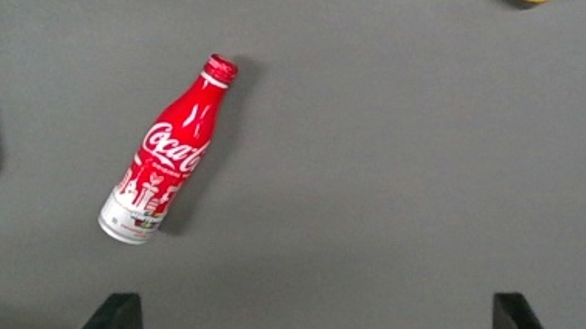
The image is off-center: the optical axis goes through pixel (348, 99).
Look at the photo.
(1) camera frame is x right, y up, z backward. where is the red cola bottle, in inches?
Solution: (-6.2, -1.9, -20.9)
